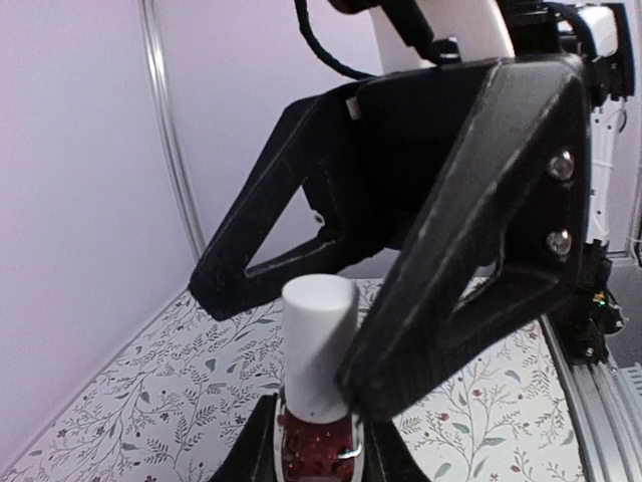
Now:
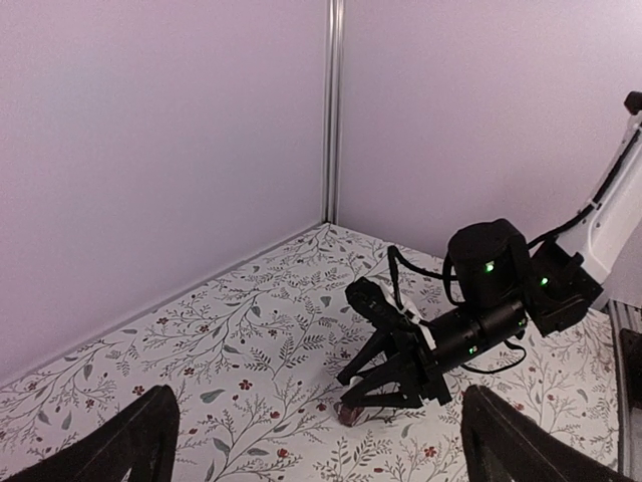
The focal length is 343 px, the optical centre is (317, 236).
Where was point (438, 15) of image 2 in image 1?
[254, 30]
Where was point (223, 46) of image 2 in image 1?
[39, 131]
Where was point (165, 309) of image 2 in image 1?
[62, 420]
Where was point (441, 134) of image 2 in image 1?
hidden
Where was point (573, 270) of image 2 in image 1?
moved
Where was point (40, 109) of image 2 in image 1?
out of view
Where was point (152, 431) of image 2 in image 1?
on the gripper
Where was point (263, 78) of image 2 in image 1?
[90, 151]
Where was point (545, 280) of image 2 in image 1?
moved
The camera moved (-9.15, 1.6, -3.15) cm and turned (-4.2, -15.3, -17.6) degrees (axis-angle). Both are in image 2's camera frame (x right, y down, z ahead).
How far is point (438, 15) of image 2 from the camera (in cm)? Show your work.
Same point in image 1: (254, 30)
Lens distortion: too large to triangulate
Estimated depth ≈ 58.5 cm
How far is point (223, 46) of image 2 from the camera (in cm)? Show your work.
Same point in image 1: (39, 131)
Lens distortion: too large to triangulate
Estimated depth ≈ 52.6 cm
